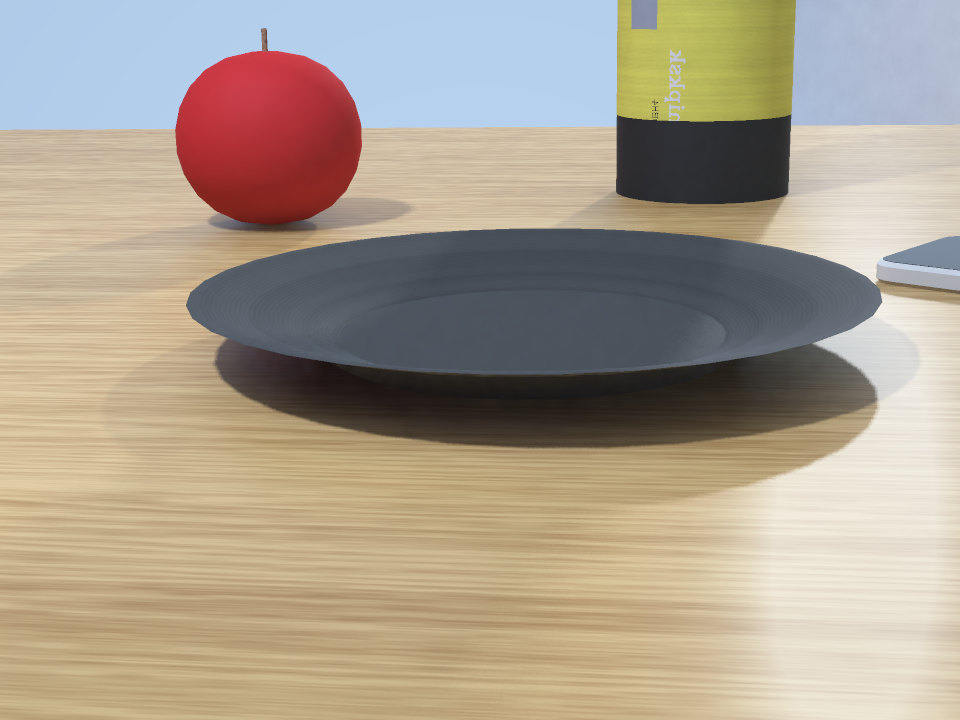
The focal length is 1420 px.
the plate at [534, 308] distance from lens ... 46 centimeters
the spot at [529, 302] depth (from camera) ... 47 centimeters
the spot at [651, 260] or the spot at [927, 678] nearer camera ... the spot at [927, 678]
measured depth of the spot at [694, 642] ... 23 centimeters
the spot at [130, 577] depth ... 26 centimeters
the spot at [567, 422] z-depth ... 35 centimeters
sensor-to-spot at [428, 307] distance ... 46 centimeters
